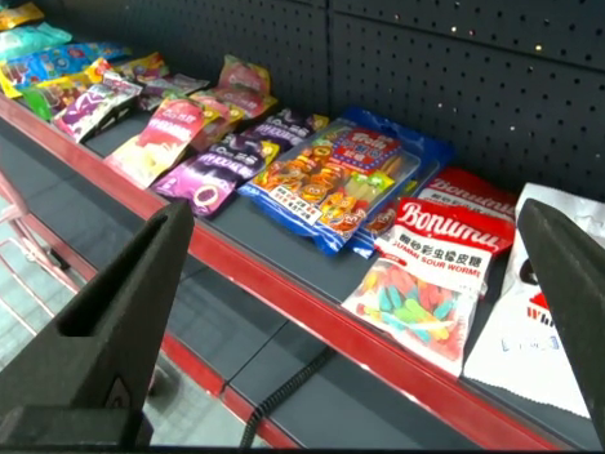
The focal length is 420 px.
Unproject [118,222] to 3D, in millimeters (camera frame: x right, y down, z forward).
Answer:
(-472, -11, 1132)

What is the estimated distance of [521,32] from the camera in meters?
0.439

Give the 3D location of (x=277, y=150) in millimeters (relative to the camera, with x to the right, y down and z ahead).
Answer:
(-32, -106, 599)

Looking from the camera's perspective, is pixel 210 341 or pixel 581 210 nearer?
pixel 581 210

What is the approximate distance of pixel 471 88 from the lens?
510 mm

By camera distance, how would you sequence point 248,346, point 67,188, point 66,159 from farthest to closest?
point 67,188 → point 248,346 → point 66,159

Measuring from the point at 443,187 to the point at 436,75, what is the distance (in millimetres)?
141

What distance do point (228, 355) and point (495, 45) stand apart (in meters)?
0.706

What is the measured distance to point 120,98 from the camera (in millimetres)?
718

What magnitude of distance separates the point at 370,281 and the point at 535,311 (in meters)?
0.150

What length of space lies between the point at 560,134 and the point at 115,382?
1.732 ft

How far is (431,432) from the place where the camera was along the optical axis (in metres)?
0.726

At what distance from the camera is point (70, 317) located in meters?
0.083

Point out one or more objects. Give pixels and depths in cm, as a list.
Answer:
- candy bags [336, 170]: 53.2 cm

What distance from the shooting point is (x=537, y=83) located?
1.500ft

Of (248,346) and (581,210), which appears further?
(248,346)

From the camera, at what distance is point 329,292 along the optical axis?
1.460 feet

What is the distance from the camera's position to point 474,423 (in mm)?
368
